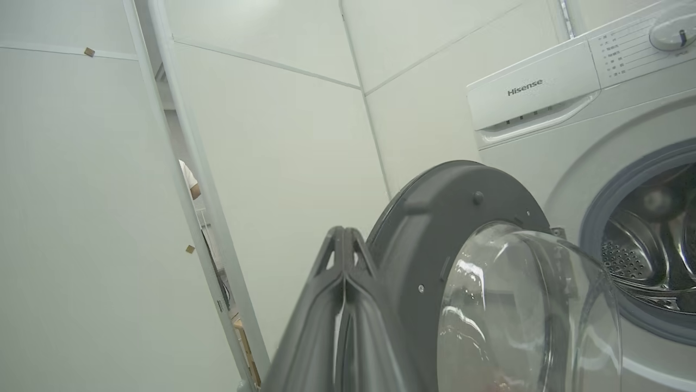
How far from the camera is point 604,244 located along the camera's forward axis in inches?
17.62

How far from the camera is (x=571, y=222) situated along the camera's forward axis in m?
0.477

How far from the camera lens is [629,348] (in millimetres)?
421

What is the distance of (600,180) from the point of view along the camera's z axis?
439mm

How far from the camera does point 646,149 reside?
1.301ft
